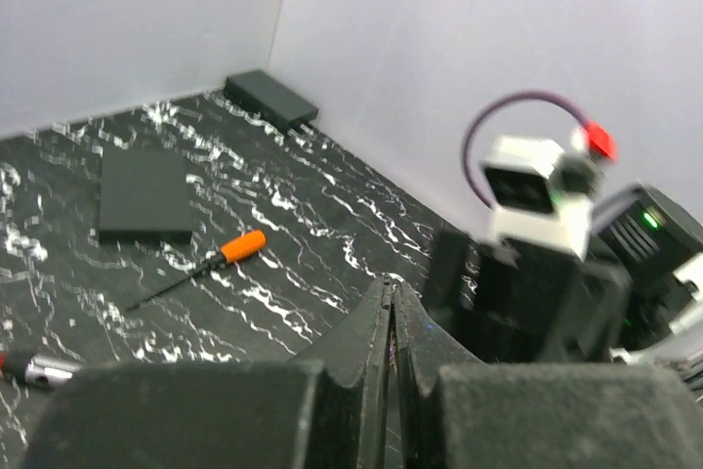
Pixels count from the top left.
What's the span of the black block near (x=258, y=93) along its longest direction (cm)? Leave out the unit.
17.0
From where the camera stands, is the black block near (x=258, y=93) or the orange-handled screwdriver closer?
orange-handled screwdriver
